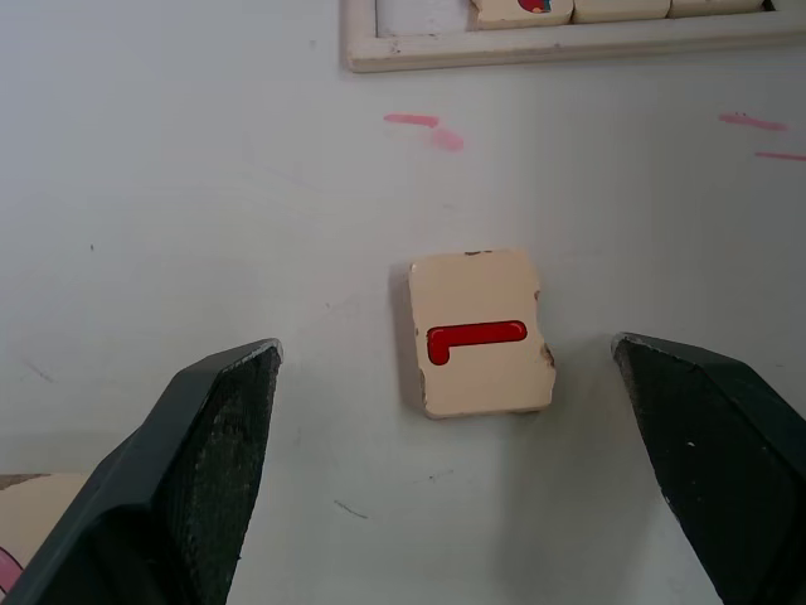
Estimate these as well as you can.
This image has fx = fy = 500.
Could you tell me the width of the tile at pixel 485,362?
2.5cm

In this picture, how far from the camera is the tile at pixel 485,362?
10.3cm

